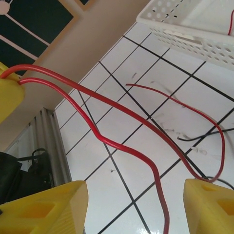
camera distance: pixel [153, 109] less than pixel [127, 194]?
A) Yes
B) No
B)
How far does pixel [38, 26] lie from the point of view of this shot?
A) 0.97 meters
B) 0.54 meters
B)
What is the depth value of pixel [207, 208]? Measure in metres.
0.06 meters
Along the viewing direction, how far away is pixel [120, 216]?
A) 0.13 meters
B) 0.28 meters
B)
